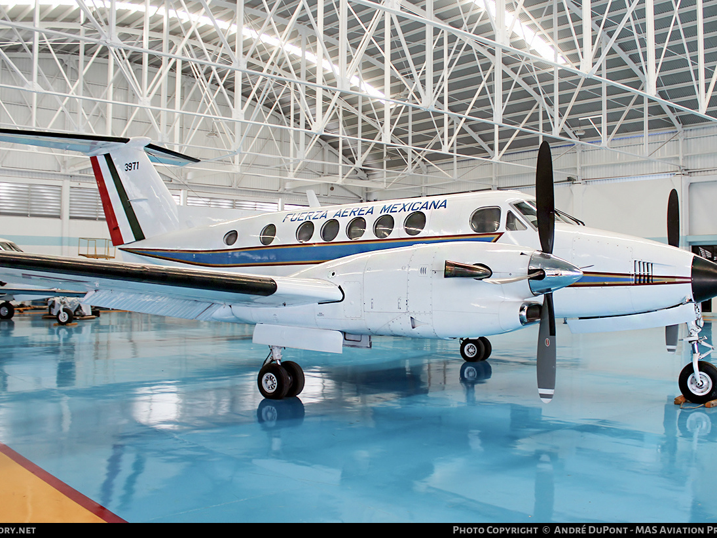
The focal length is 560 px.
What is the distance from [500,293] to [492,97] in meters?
23.1

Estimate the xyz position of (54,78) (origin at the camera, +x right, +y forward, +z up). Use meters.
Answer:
(-15.31, 28.08, 9.60)

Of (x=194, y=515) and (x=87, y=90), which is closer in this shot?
(x=194, y=515)

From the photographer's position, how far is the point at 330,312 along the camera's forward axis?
7.35 meters

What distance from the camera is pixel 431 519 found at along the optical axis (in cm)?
389

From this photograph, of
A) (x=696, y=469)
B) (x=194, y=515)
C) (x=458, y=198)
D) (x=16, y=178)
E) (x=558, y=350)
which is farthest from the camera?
(x=16, y=178)

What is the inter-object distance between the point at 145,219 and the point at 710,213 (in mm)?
25727

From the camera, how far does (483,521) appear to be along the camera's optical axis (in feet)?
12.7

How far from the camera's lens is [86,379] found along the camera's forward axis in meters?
9.27

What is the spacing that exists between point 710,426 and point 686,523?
10.9ft

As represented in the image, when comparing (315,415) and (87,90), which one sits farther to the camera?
(87,90)

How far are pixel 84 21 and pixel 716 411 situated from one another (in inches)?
1036

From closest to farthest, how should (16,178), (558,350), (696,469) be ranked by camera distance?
(696,469), (558,350), (16,178)

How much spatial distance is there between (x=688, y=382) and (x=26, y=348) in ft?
43.4

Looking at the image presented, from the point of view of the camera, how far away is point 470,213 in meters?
8.82

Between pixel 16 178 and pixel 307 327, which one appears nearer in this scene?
pixel 307 327

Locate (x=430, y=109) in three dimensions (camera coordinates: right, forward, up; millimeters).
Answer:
(1852, 14531, 4113)

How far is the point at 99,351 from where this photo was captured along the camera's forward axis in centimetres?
1283

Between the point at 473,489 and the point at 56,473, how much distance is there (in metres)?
3.50

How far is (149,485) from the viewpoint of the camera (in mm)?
4492

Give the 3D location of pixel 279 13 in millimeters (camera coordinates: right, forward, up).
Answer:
(-3330, 23784, 10815)

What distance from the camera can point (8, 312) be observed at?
2132 centimetres

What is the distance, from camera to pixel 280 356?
803cm
